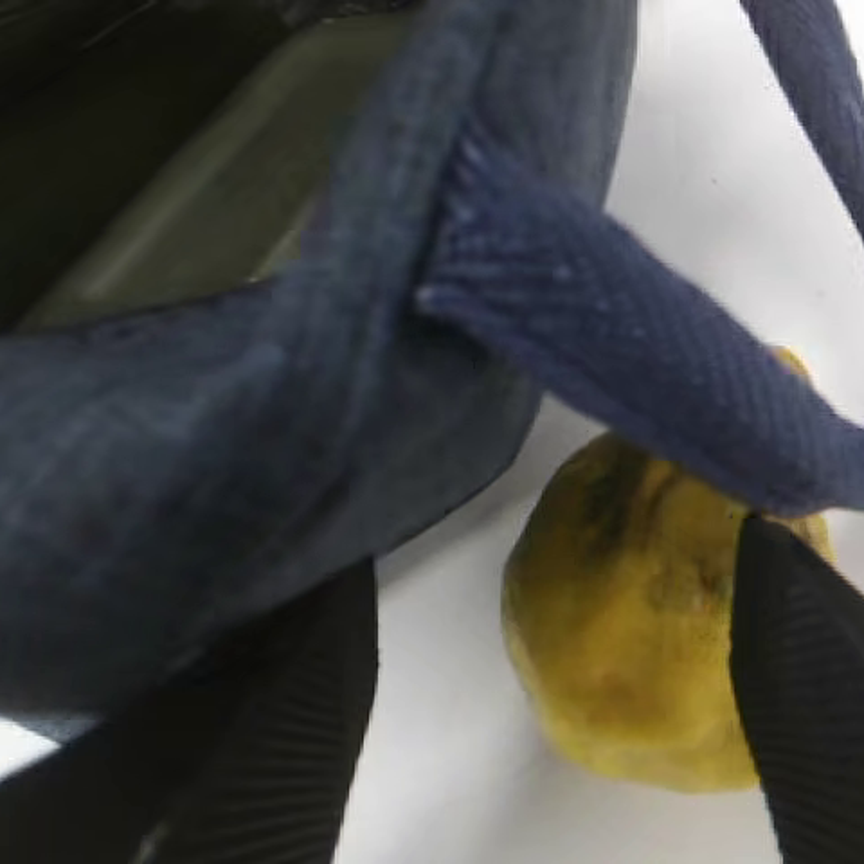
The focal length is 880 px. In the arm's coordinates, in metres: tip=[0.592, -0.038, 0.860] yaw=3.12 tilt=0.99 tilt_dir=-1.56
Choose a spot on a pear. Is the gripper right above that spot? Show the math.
Pear: pixel (641, 621)
Spot straight below the gripper: (565, 669)
Gap right in the image ≈ 0.013 m
Gap up in the image ≈ 0.005 m
Image right, in the arm's axes = (cos(yaw), sin(yaw)) = (cos(3.12), sin(3.12)) = (-1.000, 0.022)
Image up, in the arm's axes = (-sin(yaw), cos(yaw)) = (-0.022, -1.000)
Move = gap right · image right + gap up · image up = 0.013 · (-1.000, 0.022) + 0.005 · (-0.022, -1.000) = (-0.013, -0.005) m
Target = tip + move = (0.592, -0.038) + (-0.013, -0.005) = (0.579, -0.043) m
Distance to move = √((-0.013)² + (-0.005)²) = 0.014 m
Lined up (within 0.02 m)? 0.014 < 0.02, so yes
